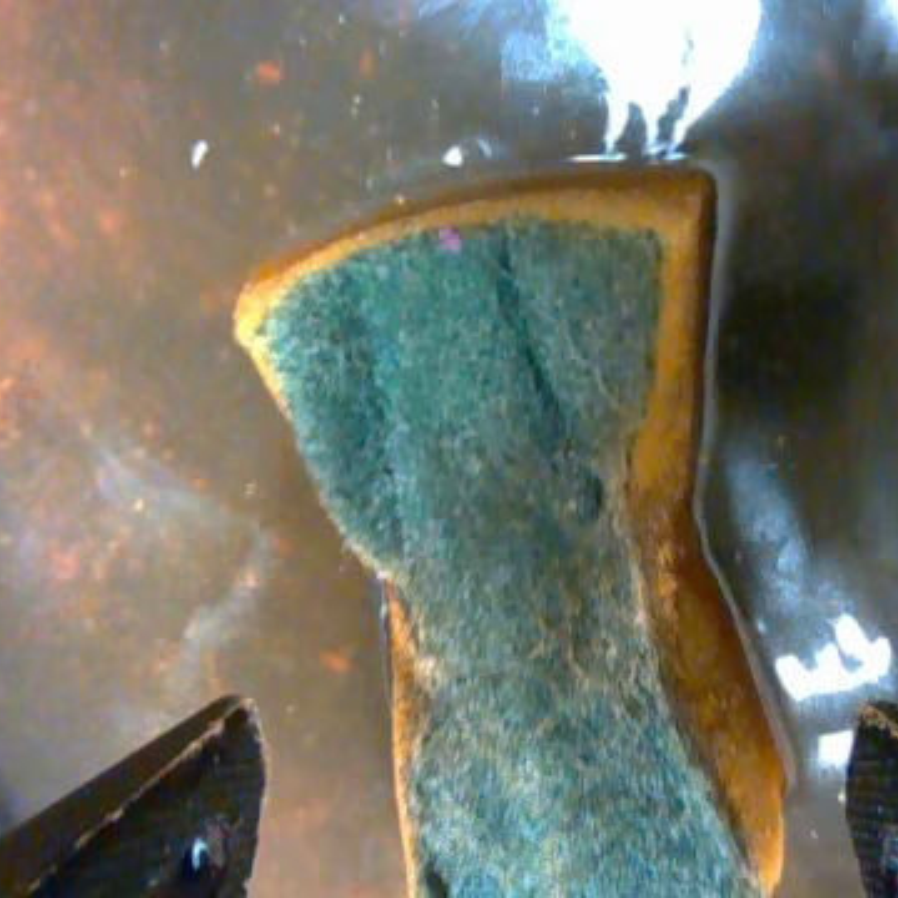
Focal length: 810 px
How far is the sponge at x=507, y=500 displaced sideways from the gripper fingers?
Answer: left by 5 millimetres
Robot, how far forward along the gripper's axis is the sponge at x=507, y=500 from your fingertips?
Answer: approximately 10 millimetres
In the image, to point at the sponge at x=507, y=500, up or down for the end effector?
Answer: up
